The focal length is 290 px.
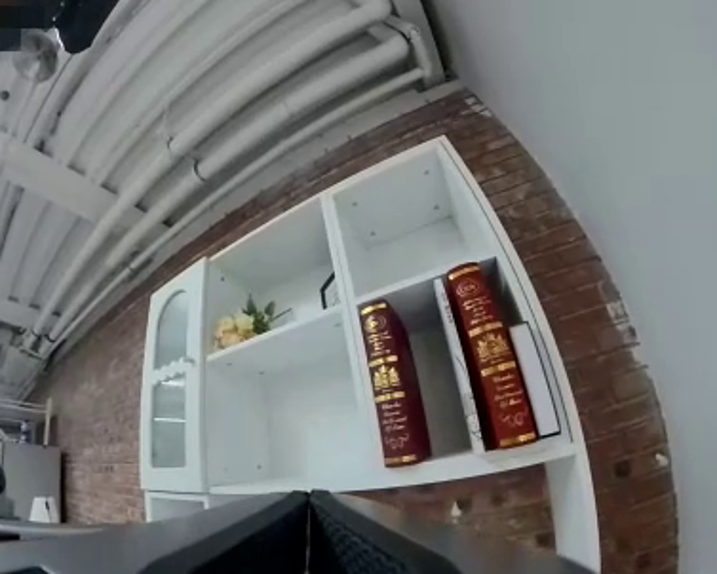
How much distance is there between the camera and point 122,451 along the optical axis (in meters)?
1.116

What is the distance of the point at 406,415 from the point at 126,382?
177.6 cm

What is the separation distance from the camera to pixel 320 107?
3.739ft

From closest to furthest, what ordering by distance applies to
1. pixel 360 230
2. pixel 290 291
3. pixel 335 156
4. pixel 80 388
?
pixel 360 230
pixel 290 291
pixel 335 156
pixel 80 388

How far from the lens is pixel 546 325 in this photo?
0.400 meters

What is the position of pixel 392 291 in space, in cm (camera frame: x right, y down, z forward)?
(6.1, 0.8, 51.9)

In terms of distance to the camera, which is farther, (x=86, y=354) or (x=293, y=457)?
(x=86, y=354)

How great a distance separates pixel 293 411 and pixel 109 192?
1.841m

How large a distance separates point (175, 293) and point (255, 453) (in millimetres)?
560

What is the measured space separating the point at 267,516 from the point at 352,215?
0.742 meters

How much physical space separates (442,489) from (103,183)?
228.0 centimetres

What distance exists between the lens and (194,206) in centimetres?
137.2

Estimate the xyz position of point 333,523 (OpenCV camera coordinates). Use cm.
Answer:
(-0.6, 7.7, 7.4)

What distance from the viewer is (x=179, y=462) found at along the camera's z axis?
1.729 feet

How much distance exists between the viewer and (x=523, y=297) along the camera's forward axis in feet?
1.412

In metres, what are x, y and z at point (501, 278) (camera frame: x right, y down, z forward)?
(0.243, -0.021, 0.484)

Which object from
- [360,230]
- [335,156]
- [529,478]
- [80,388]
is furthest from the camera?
[80,388]

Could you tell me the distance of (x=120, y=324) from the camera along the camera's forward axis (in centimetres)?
163.0

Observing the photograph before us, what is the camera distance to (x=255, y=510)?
0.233 feet

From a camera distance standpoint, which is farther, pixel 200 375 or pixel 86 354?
pixel 86 354

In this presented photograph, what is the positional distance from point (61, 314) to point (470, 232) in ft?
9.700

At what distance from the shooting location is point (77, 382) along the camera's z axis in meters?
1.738

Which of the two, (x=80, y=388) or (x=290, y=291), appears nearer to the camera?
(x=290, y=291)
